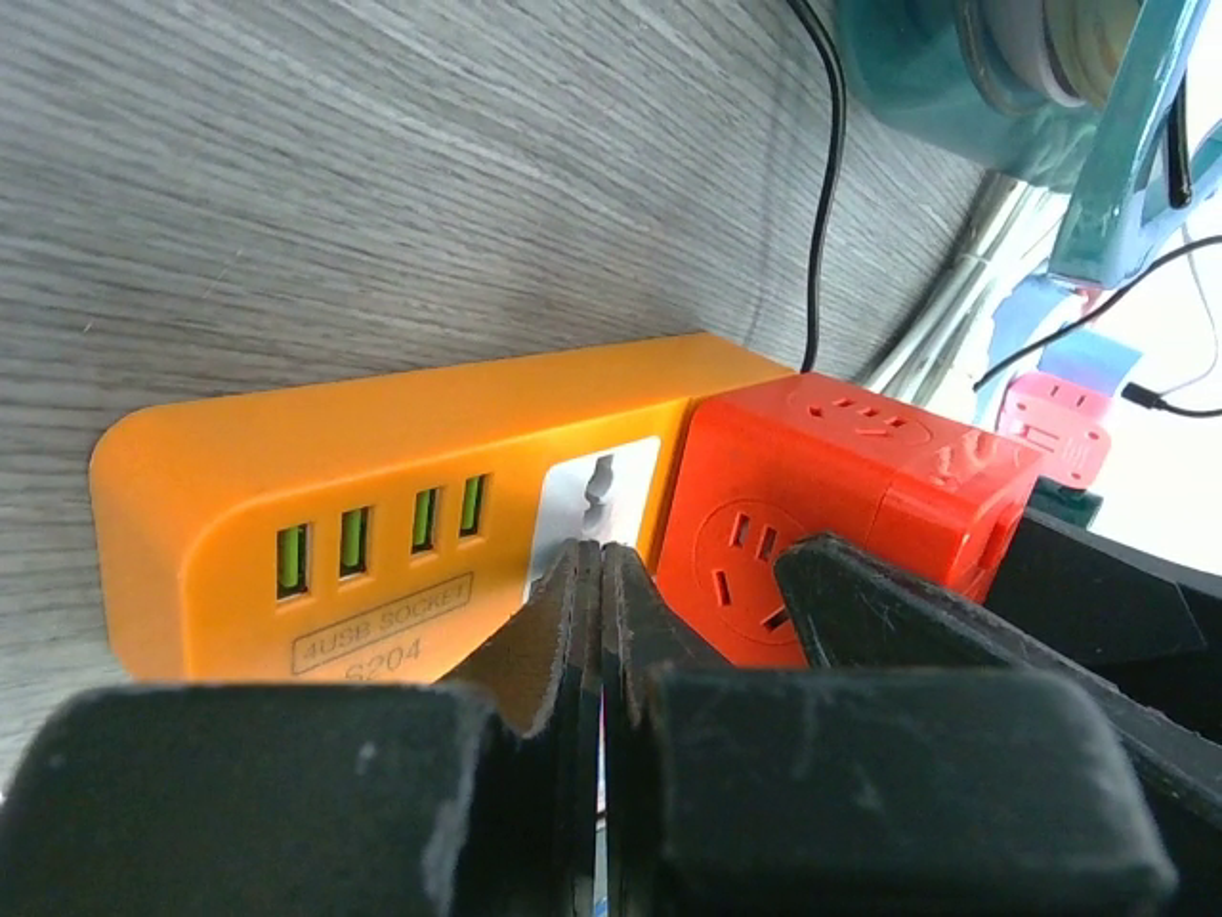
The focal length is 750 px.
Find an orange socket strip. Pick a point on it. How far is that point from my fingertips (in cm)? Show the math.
Where the fingertips would meet: at (596, 554), depth: about 14.9 cm
Orange socket strip: at (340, 530), depth: about 10.4 cm
Forward = object depth - fingertip depth = 10.4 - 14.9 = -4.5 cm
Right of the fingertips: about -3.4 cm
Down from the fingertips: about -0.9 cm
Straight-line distance = sqrt(forward^2 + right^2 + down^2) = sqrt((-4.5)^2 + (-3.4)^2 + (-0.9)^2) = 5.7 cm
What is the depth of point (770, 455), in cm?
15.0
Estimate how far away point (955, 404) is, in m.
0.32
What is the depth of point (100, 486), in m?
0.10
